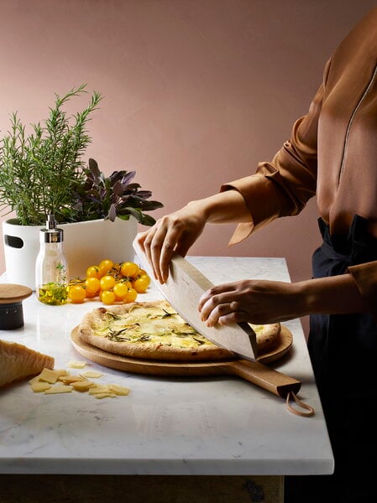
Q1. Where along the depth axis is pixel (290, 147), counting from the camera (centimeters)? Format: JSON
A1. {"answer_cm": 181.8}

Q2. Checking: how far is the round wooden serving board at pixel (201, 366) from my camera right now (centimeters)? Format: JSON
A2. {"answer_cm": 149.9}

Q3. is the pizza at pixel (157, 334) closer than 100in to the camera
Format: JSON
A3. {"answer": true}

